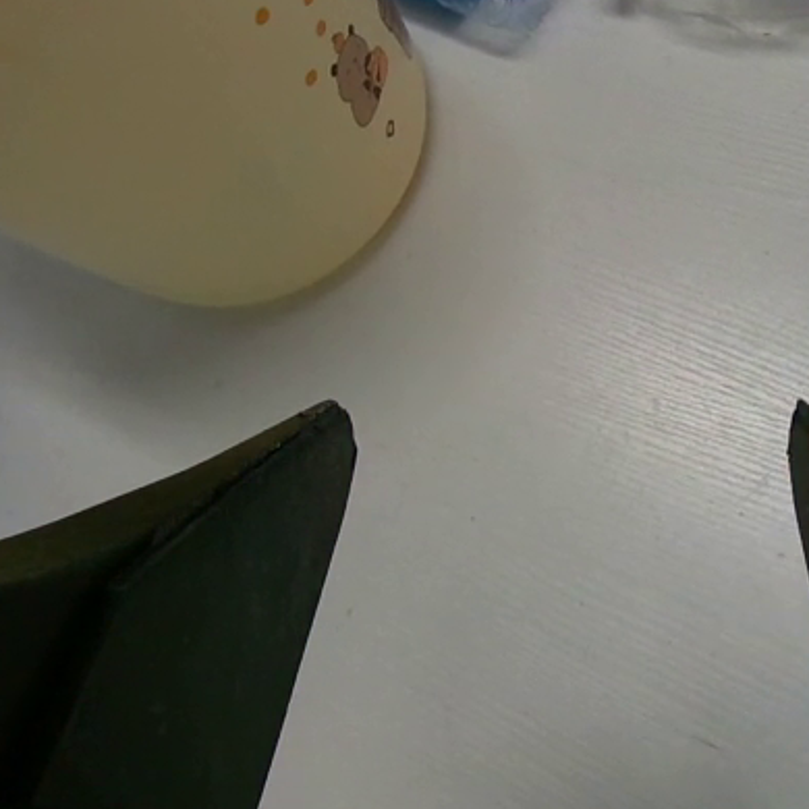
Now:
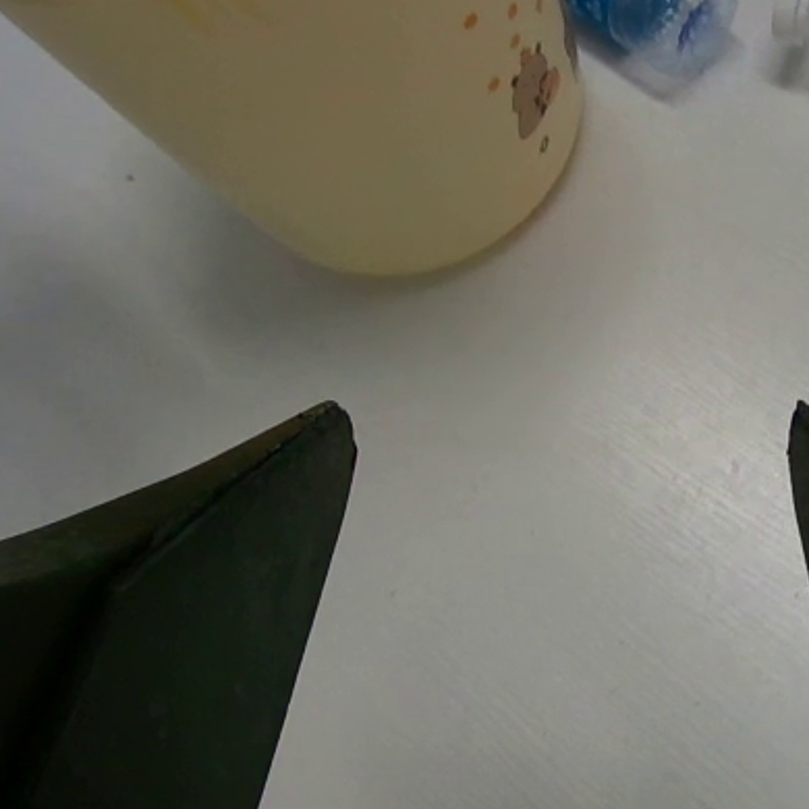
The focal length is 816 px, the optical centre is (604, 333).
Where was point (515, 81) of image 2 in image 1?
[335, 70]
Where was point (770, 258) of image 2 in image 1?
[646, 189]
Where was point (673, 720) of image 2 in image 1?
[648, 665]
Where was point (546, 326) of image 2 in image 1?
[441, 311]
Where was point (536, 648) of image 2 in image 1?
[500, 630]
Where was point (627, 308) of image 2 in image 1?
[516, 273]
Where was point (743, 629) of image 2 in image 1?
[697, 559]
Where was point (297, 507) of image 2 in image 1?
on the gripper
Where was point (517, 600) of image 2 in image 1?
[472, 588]
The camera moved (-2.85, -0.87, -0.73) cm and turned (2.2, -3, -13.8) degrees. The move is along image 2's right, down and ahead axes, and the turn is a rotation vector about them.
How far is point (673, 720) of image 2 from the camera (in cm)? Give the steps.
Match in image 1: (648, 665)
Lens distortion: small
Corrected for the turn = (648, 665) rotated by (-2.2, 3, 13.8) degrees = (606, 709)
Disparity in x = 606 − 673 = -67 px
Pixels from centre = 606 − 604 = 2 px
Depth = (focal length × move right − pixels from centre × move ahead) ÷ disparity = (816 × (-2.85) − 2 × (-0.73)) ÷ (-67) = (-2325.6 − (-1.46)) ÷ (-67) = -2324.14 ÷ (-67) = 34.7 cm
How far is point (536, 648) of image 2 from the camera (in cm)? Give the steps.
Match in image 1: (500, 630)
Lens distortion: small
Corrected for the turn = (500, 630) rotated by (-2.2, 3, 13.8) degrees = (470, 635)
Disparity in x = 470 − 536 = -66 px
Pixels from centre = 470 − 604 = -134 px
Depth = (focal length × move right − pixels from centre × move ahead) ÷ disparity = (816 × (-2.85) − (-134) × (-0.73)) ÷ (-66) = (-2325.6 − 97.82) ÷ (-66) = -2423.42 ÷ (-66) = 36.7 cm
